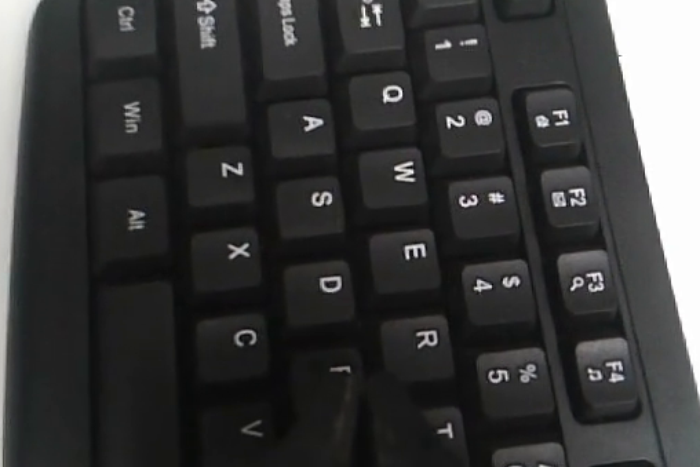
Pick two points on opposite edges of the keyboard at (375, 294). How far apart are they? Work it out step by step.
Real size ≈ 14.4 cm
Edge pixels: (11, 294), (671, 294)
Apparent size = 671 - 11 = 660 px
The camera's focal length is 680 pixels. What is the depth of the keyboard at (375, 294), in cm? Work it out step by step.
Depth = focal length × real size / apparent size = 680 × 14.4 / 660 = 14.8 cm
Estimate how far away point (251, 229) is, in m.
0.147
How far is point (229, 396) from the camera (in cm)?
14.0
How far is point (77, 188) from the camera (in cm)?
15.3
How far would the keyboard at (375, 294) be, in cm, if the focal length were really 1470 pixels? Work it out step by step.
Depth = focal length × real size / apparent size = 1470 × 14.4 / 660 = 32.1 cm
